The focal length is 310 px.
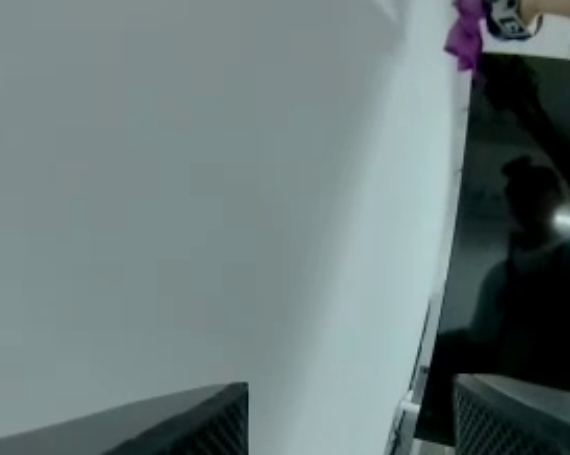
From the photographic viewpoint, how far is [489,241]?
445 mm

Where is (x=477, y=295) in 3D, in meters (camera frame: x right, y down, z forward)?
(0.308, 0.113, 0.444)

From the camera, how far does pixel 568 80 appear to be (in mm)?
401

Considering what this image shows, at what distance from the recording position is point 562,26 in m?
1.161

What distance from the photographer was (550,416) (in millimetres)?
45

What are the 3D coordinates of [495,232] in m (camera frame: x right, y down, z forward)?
(0.342, 0.009, 0.441)

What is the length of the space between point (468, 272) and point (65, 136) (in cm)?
52.5

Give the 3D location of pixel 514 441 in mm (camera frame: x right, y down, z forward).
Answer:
(50, 50, 51)

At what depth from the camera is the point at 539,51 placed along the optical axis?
1373mm

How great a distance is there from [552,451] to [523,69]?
0.660 m

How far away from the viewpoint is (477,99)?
1.595 ft

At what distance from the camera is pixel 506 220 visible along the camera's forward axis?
0.435 meters

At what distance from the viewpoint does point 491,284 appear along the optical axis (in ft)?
1.426

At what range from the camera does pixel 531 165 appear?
0.424m
